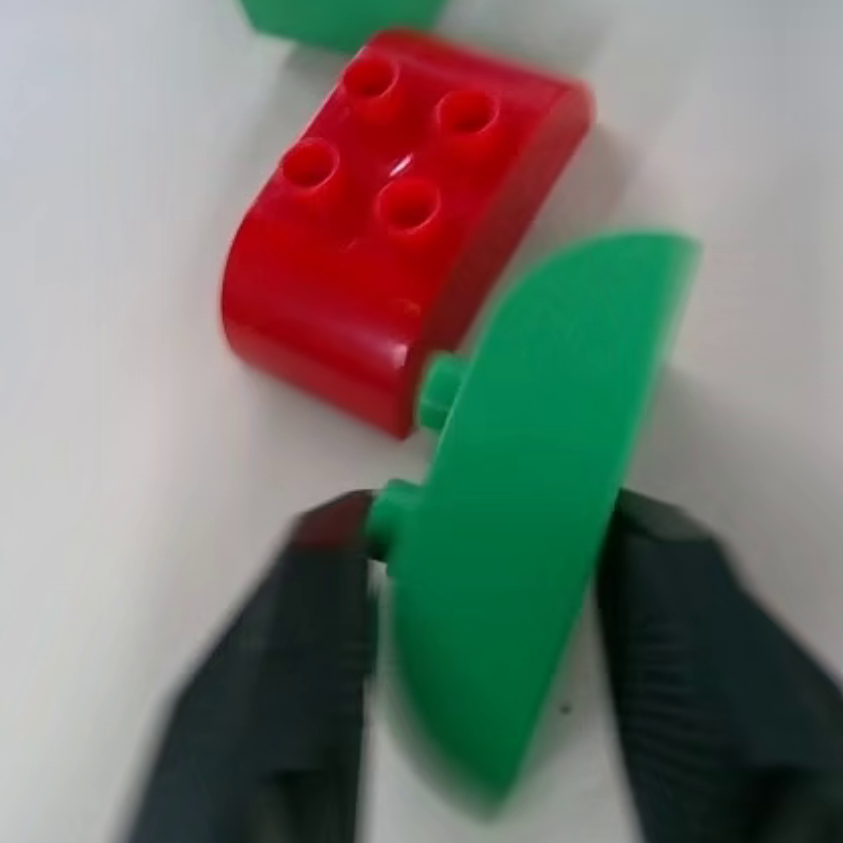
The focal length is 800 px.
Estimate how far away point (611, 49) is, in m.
0.134
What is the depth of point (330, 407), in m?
0.123
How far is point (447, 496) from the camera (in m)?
0.082
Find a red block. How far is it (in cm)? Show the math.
Position in the image: (368, 253)
Edge pixels: (293, 380), (485, 57)
Span in the image = √((485 − 293)² + (380 − 57)²) = 376 px
Actual span ≈ 5.4 cm
Distance = focal length × actual span ÷ span in the image = 800 × 5.4 ÷ 376 = 11.5 cm
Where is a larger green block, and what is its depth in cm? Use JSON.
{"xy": [320, 3], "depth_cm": 12.9}
